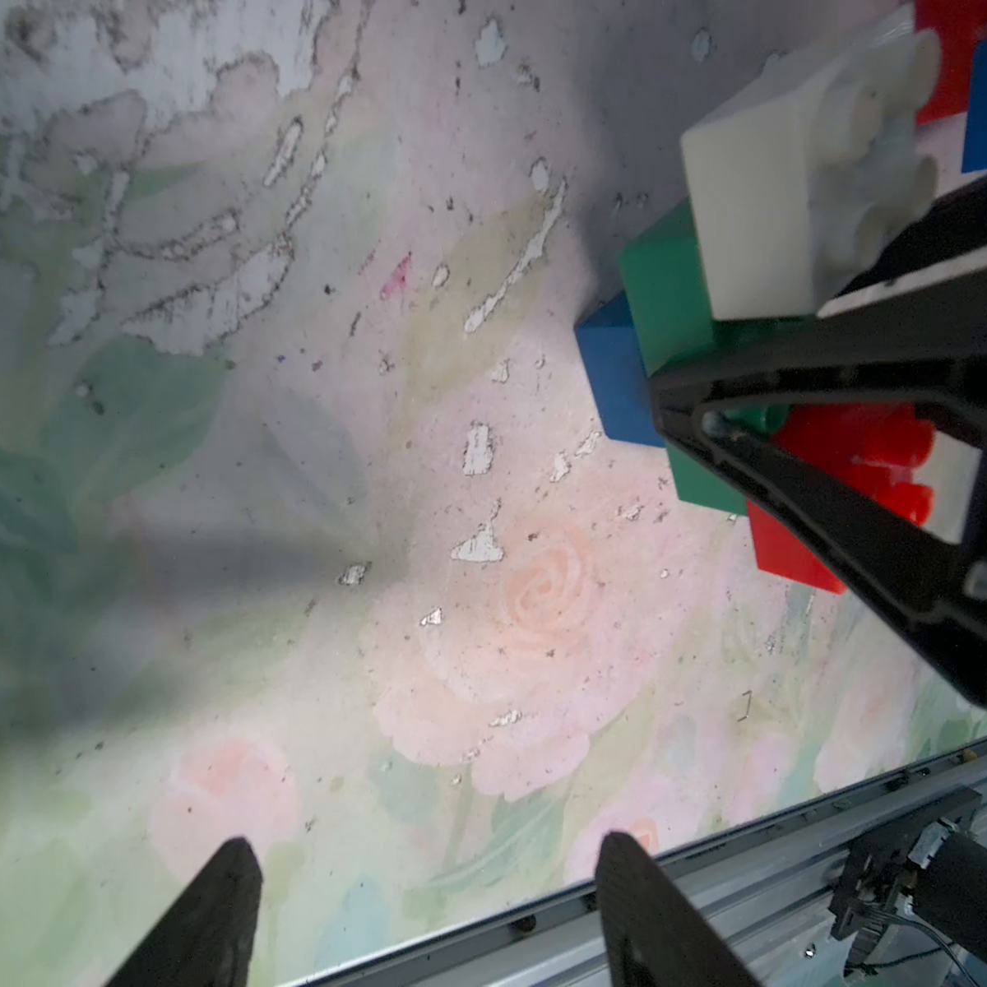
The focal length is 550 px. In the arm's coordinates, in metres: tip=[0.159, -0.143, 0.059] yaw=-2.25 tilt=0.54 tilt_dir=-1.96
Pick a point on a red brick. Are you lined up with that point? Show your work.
Red brick: pixel (852, 461)
Spot straight below the gripper: (330, 695)
Error right in the image ≈ 0.097 m
Error up in the image ≈ 0.053 m
Image right, in the arm's axes = (cos(yaw), sin(yaw)) = (cos(-2.25), sin(-2.25)) = (-0.628, -0.778)
Image up, in the arm's axes = (-sin(yaw), cos(yaw)) = (0.778, -0.628)
Move = error right × image right + error up × image up = 0.097 × (-0.628, -0.778) + 0.053 × (0.778, -0.628) = (-0.020, -0.109) m
Target = tip + move = (0.159, -0.143) + (-0.020, -0.109) = (0.139, -0.252) m
Length of the move = √((-0.020)² + (-0.109)²) = 0.111 m
Lined up (within 0.02 m)? 0.111 ≥ 0.02, so no
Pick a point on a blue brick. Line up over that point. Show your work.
Blue brick: pixel (607, 367)
Spot straight below the gripper: (330, 695)
Error right in the image ≈ 0.075 m
Error up in the image ≈ 0.070 m
Image right, in the arm's axes = (cos(yaw), sin(yaw)) = (cos(-2.25), sin(-2.25)) = (-0.628, -0.778)
Image up, in the arm's axes = (-sin(yaw), cos(yaw)) = (0.778, -0.628)
Move = error right × image right + error up × image up = 0.075 × (-0.628, -0.778) + 0.070 × (0.778, -0.628) = (0.007, -0.102) m
Target = tip + move = (0.159, -0.143) + (0.007, -0.102) = (0.166, -0.245) m
Length of the move = √(0.007² + (-0.102)²) = 0.102 m
Lined up before moving (within 0.02 m)? 0.102 ≥ 0.02, so no
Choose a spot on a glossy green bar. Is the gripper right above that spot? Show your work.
Glossy green bar: pixel (667, 290)
Spot straight below the gripper: (330, 695)
Error right in the image ≈ 0.070 m
Error up in the image ≈ 0.086 m
Image right, in the arm's axes = (cos(yaw), sin(yaw)) = (cos(-2.25), sin(-2.25)) = (-0.628, -0.778)
Image up, in the arm's axes = (-sin(yaw), cos(yaw)) = (0.778, -0.628)
Move = error right × image right + error up × image up = 0.070 × (-0.628, -0.778) + 0.086 × (0.778, -0.628) = (0.023, -0.108) m
Target = tip + move = (0.159, -0.143) + (0.023, -0.108) = (0.182, -0.251) m
Length of the move = √(0.023² + (-0.108)²) = 0.110 m
Lined up (within 0.02 m)? 0.110 ≥ 0.02, so no
